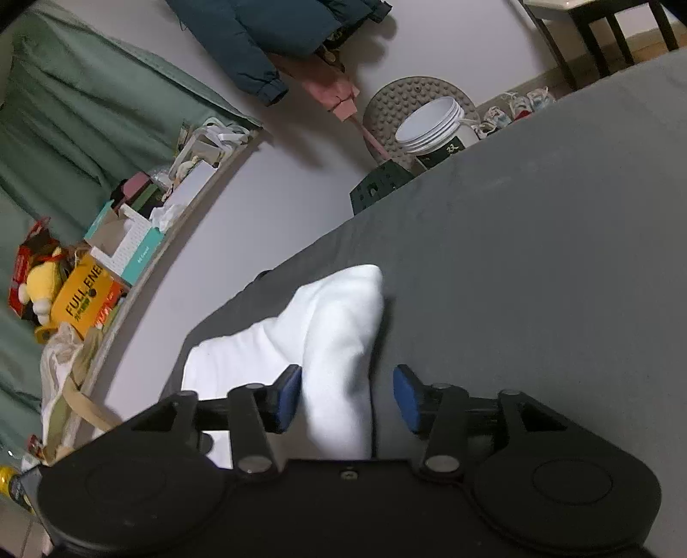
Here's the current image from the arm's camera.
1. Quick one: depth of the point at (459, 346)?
13.3 cm
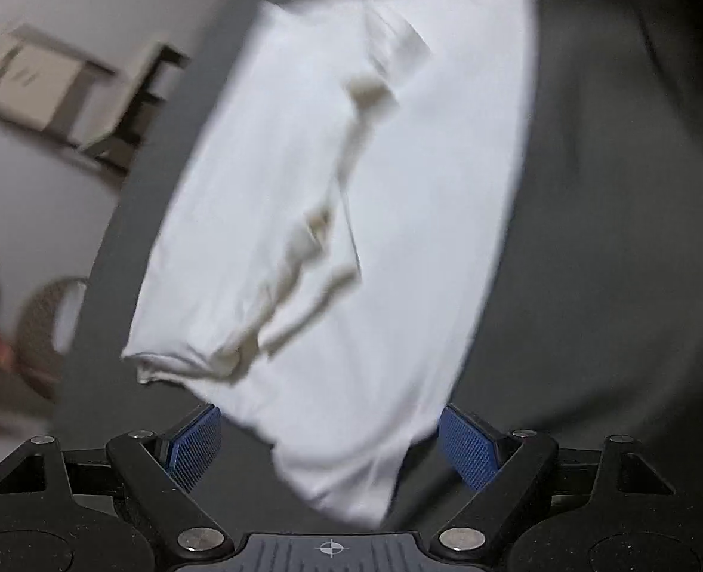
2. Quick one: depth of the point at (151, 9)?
149.8 cm
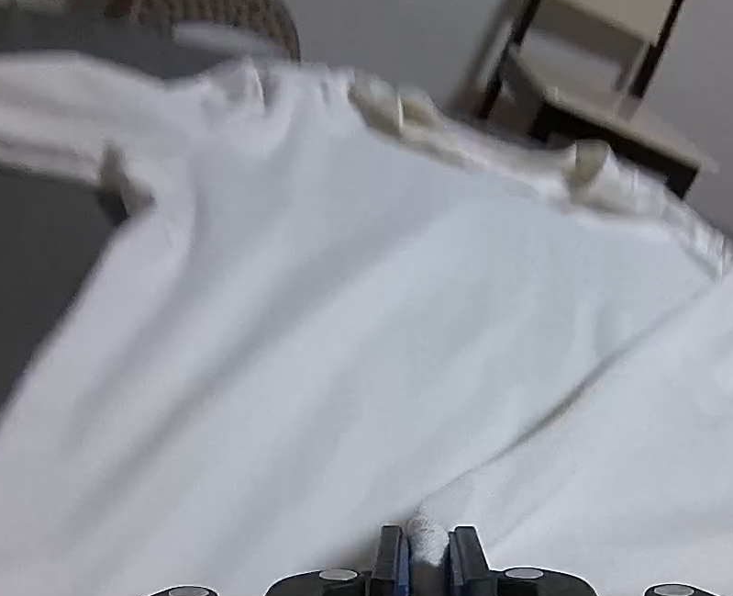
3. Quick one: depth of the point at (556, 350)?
30.6 cm
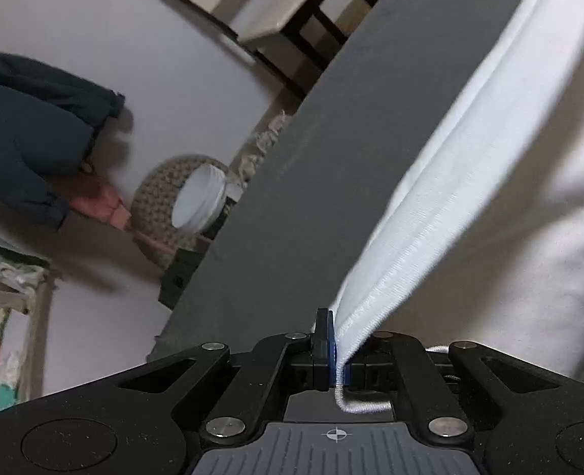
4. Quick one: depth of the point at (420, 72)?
37.7 cm
